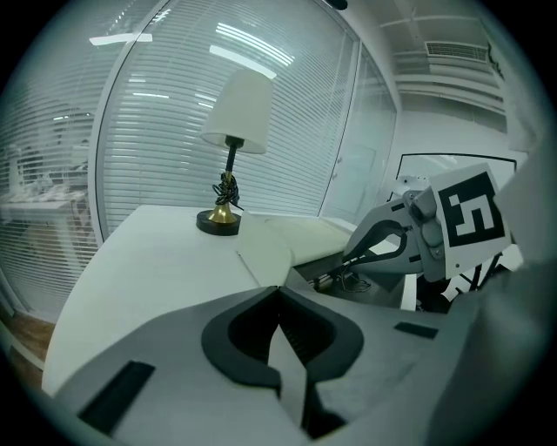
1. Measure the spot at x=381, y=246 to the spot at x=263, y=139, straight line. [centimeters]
Roughly 71.2 cm
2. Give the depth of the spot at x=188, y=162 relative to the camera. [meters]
Roughly 0.379 m
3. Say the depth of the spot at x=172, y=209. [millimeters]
Roughly 372 mm
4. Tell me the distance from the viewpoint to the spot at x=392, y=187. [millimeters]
Roughly 1202 mm
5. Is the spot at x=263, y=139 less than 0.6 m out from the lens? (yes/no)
Yes
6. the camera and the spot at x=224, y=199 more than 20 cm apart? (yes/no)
Yes
